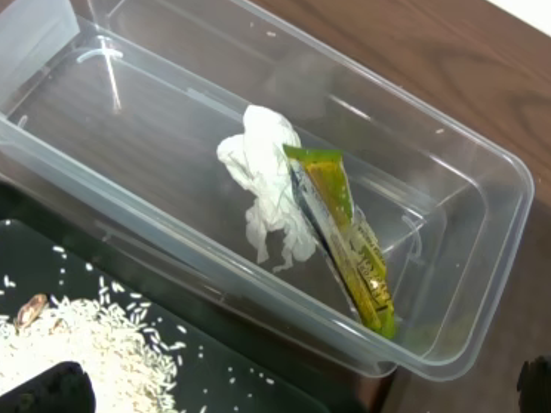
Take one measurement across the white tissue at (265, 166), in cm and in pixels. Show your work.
True size ≈ 10.3 cm
Opposite edges: (246, 113), (299, 261)
Size in the image = √((299 - 246)² + (261 - 113)²) = 157 px
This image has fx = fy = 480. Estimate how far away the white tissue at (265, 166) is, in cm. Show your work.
Distance = focal length × true size / size in the image = 480 × 10.3 / 157 = 31.5 cm
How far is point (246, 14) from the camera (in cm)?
27.5
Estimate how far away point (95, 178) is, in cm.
22.6
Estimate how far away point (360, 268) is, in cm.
30.0
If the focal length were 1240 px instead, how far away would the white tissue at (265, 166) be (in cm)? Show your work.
Distance = focal length × true size / size in the image = 1240 × 10.3 / 157 = 81.4 cm
